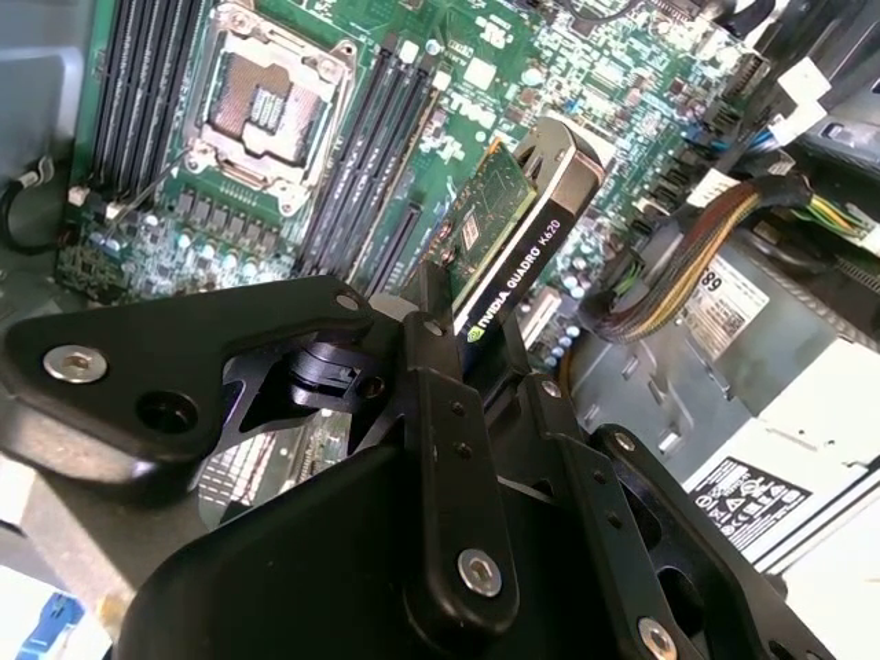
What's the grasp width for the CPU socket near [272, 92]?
About 78mm, judging by the image.
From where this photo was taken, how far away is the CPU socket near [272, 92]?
Its depth is about 287mm.
